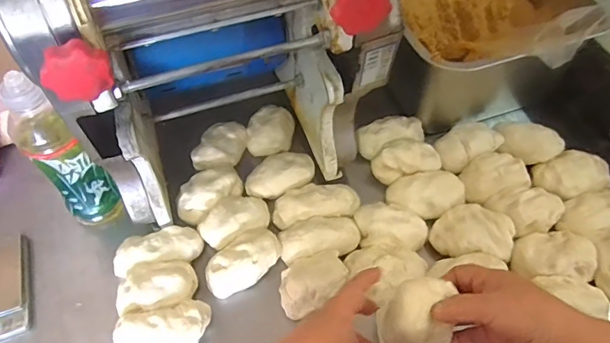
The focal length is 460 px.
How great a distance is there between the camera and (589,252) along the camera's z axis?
529 millimetres

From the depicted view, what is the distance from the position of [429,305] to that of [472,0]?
0.491 meters

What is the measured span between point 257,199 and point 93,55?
31.7cm

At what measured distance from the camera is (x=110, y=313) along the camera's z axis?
52.6 cm

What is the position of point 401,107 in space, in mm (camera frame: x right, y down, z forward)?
(145, -97, 704)

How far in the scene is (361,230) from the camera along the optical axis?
0.560 metres

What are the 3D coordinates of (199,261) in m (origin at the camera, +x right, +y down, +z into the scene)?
(-0.129, 0.110, 0.557)

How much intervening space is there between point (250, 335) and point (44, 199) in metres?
0.350

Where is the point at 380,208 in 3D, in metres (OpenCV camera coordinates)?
(0.088, 0.043, 0.552)

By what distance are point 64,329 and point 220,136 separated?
0.976 feet

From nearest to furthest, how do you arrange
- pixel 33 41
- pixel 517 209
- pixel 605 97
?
pixel 33 41, pixel 517 209, pixel 605 97

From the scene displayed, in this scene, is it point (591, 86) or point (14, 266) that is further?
point (591, 86)

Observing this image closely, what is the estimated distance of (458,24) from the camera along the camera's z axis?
2.253 ft

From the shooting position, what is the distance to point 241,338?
1.667 ft

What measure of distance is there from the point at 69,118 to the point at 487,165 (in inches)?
18.68

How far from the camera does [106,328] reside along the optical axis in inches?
20.28

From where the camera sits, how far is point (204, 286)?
53.7 cm

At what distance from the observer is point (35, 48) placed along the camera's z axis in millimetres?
309

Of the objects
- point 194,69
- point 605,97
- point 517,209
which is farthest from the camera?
point 605,97

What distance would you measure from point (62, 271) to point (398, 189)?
0.425m

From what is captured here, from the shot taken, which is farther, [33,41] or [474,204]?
[474,204]

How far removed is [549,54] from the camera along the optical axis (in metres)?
0.489
